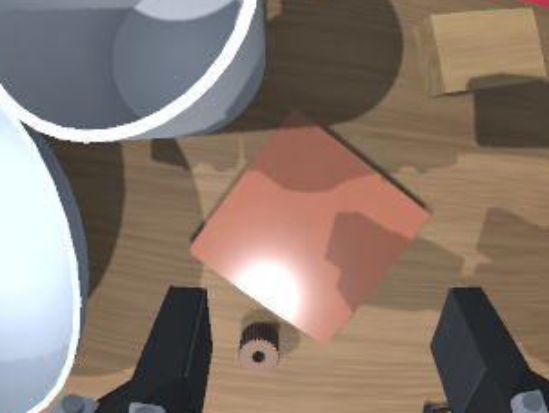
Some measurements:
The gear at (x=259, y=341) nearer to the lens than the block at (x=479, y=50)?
Nope
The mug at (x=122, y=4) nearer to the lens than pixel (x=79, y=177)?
Yep
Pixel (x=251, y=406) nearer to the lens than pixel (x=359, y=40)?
Nope
